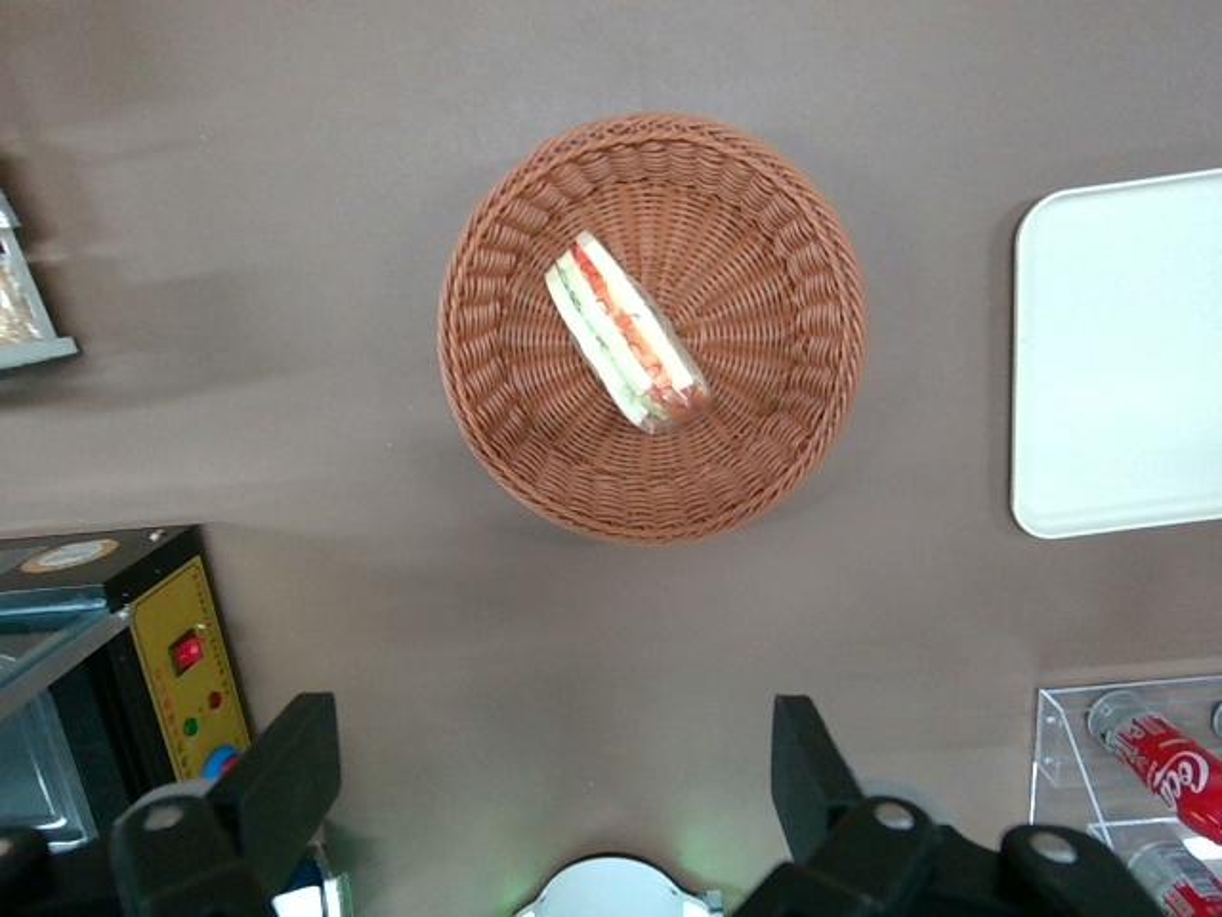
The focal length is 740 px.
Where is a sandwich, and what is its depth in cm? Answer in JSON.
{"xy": [625, 331], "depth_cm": 46.2}
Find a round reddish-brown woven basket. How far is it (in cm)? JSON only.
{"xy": [766, 447], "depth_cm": 55.4}
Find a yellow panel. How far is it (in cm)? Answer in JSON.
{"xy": [182, 661], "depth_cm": 57.5}
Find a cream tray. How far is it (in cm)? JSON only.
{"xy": [1127, 363], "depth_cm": 55.9}
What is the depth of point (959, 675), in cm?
63.9
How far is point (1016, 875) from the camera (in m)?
0.093
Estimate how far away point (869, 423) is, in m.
0.577
